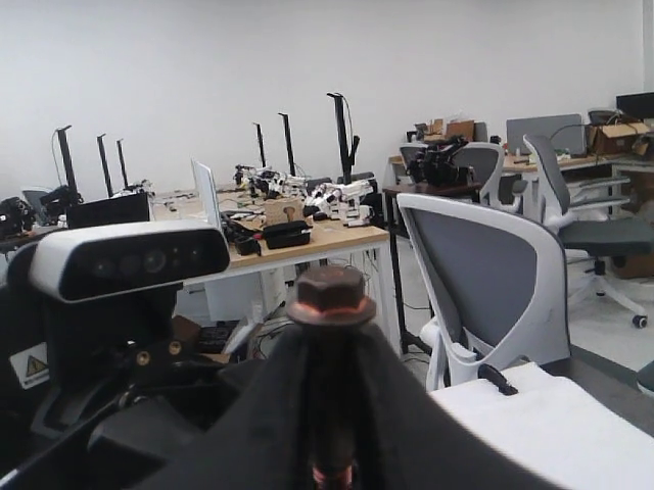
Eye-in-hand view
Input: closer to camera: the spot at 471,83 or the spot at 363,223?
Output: The spot at 363,223.
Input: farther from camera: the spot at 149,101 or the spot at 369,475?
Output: The spot at 149,101.
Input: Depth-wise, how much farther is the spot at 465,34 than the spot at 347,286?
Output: 16.6 ft.
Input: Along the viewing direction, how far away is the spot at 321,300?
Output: 0.3 ft.
